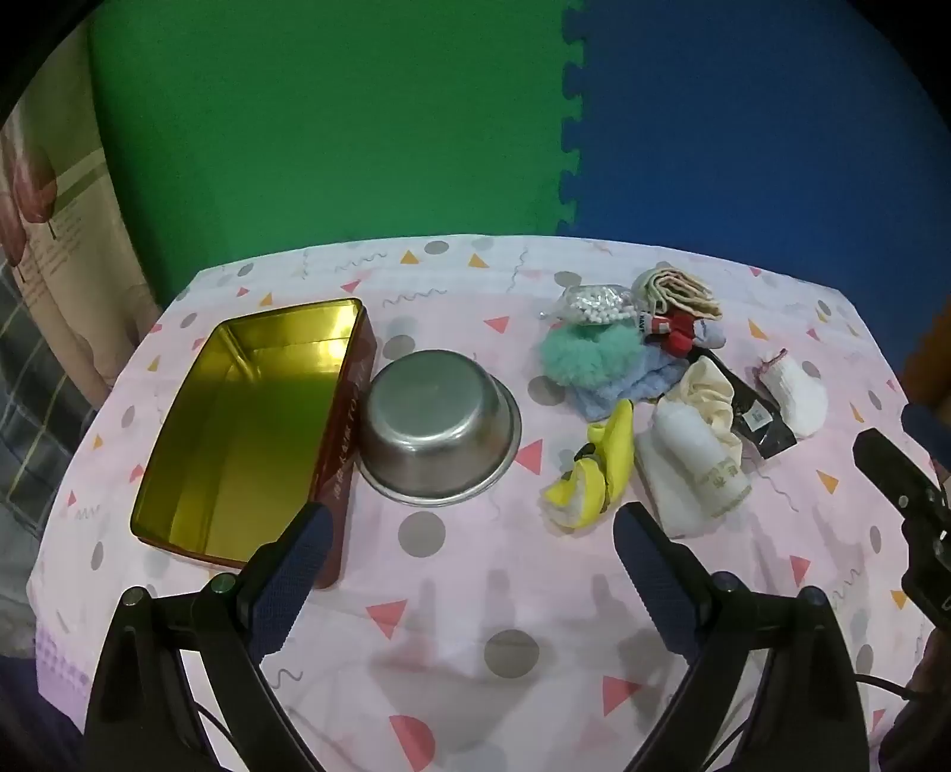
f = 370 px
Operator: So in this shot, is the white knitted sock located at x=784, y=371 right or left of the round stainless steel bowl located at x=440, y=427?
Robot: right
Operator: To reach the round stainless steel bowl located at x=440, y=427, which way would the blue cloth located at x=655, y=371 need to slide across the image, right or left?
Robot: left
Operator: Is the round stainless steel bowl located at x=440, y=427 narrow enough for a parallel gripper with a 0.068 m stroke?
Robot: no
